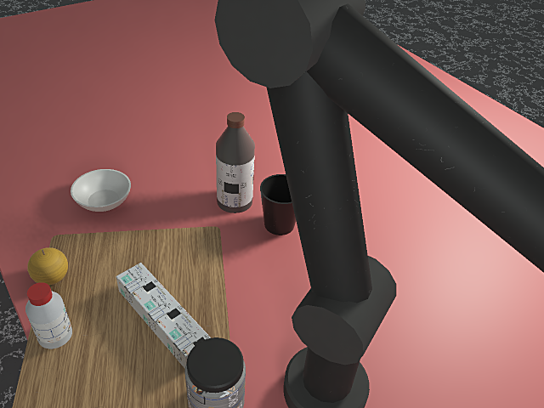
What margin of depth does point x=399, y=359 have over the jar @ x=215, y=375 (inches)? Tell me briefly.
Close to 5.9 in.
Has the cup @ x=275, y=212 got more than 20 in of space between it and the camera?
Yes.
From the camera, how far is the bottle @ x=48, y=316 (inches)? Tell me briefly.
About 28.5 in from the camera.
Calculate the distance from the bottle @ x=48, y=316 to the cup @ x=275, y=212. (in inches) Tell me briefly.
Just about 15.4 in.
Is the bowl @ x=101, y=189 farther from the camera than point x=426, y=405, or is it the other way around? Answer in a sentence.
It's the bowl @ x=101, y=189.
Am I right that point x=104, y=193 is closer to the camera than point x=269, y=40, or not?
No.
